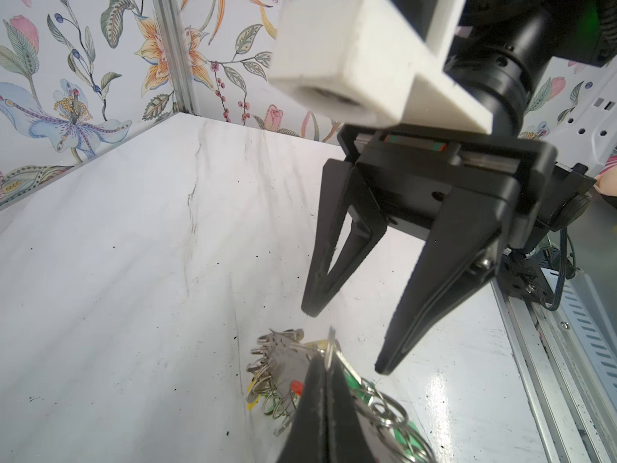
Q1. I'd like the distance from the camera to point (587, 322). Report lengths in cm. Roughly is fine.
A1. ~32 centimeters.

Q2. Estimate depth: point (233, 192). Report lengths in cm. Roughly is fine.
A2. ~47 centimeters.

Q3. I'd like the distance from the camera to point (44, 408). Report lengths in cm. Roughly is fine.
A3. ~24 centimeters.

Q4. Point (280, 266) is it farther from camera than point (370, 73)?
A4. Yes.

Q5. How far is point (546, 164) from where the picture was taken? Report lengths in cm. Roughly is fine.
A5. ~9 centimeters.

Q6. How far is point (427, 296) from me, looking through this camera? Report lengths in cm. Roughly is fine.
A6. ~10 centimeters.

Q7. Report the point-to-point distance between point (546, 164) and point (587, 322). Report lengths in cm. Roughly is fine.
A7. ~39 centimeters.

